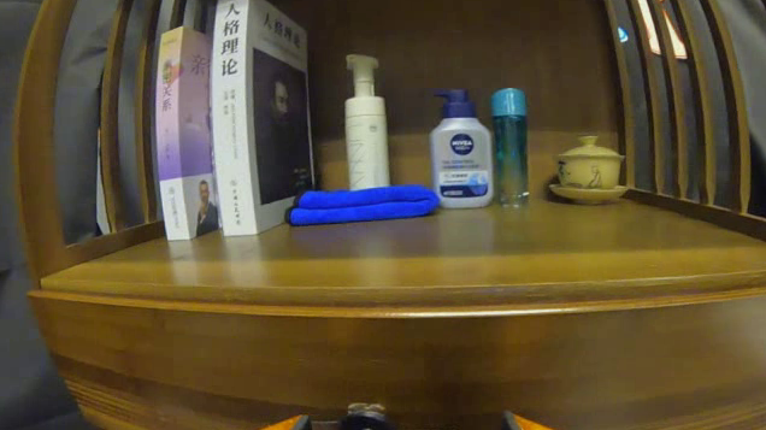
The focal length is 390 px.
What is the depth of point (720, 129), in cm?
23.8
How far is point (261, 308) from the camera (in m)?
0.168
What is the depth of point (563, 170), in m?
0.395
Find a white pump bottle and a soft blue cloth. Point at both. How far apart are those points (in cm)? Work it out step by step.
White pump bottle: pixel (364, 105), depth ≈ 37.4 cm
Soft blue cloth: pixel (396, 201), depth ≈ 34.5 cm
Gap in the image plane ≈ 13.0 cm
Depth gap = 37.4 − 34.5 = 2.9 cm
Straight-line distance = √(gap in the image plane² + depth gap²) = √(13.0² + 2.9²) = 13.3 cm
